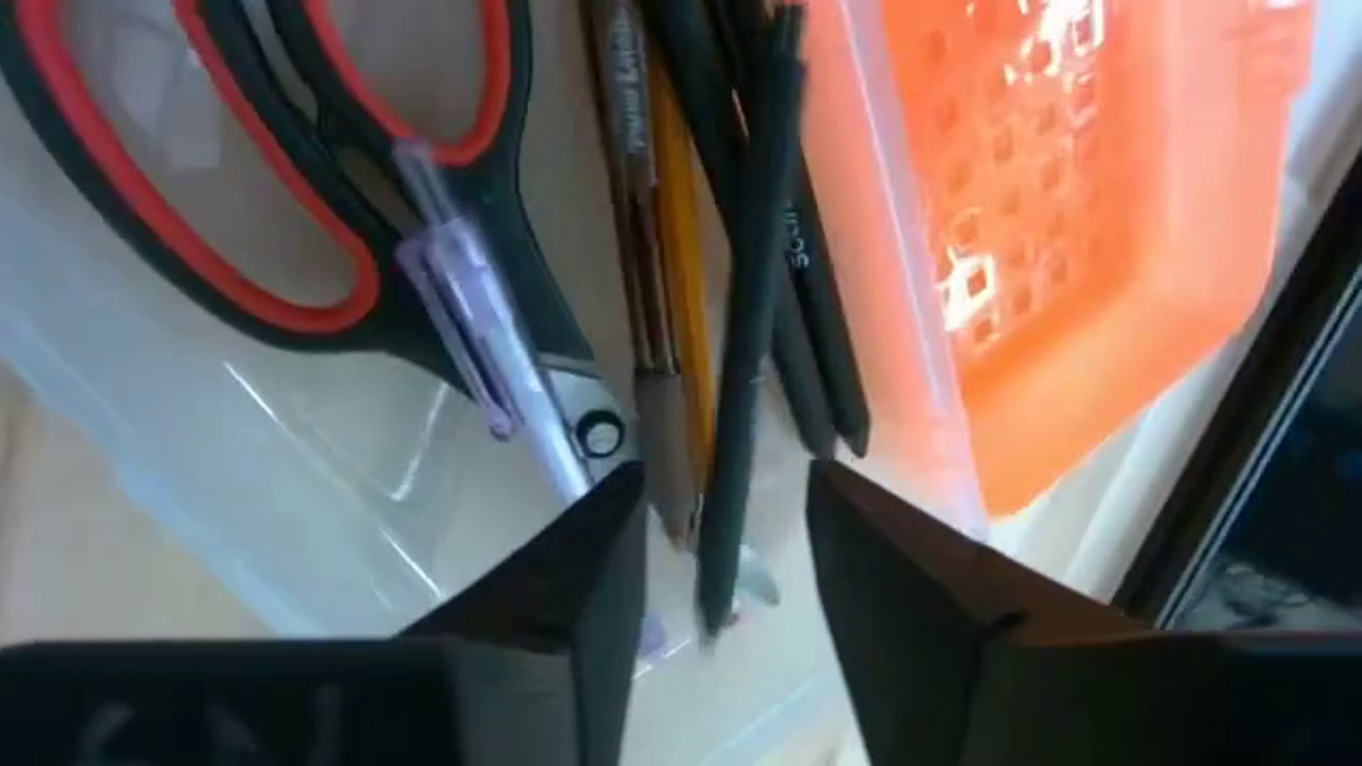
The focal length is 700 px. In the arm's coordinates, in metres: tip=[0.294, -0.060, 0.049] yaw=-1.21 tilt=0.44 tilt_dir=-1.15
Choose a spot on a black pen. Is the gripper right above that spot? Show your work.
Black pen: pixel (743, 364)
Spot straight below the gripper: (642, 411)
Offset right in the picture ≈ 0.018 m
Offset up in the picture ≈ 0.011 m
Picture right, in the arm's axes = (cos(yaw), sin(yaw)) = (cos(-1.21), sin(-1.21)) = (0.353, -0.936)
Picture up, in the arm's axes = (-sin(yaw), cos(yaw)) = (0.936, 0.353)
Move = offset right × picture right + offset up × picture up = 0.018 × (0.353, -0.936) + 0.011 × (0.936, 0.353) = (0.017, -0.013) m
Target = tip + move = (0.294, -0.060) + (0.017, -0.013) = (0.311, -0.073) m
Distance to move = √(0.017² + (-0.013)²) = 0.021 m
Lined up (within 0.02 m)? 0.021 ≥ 0.02, so no
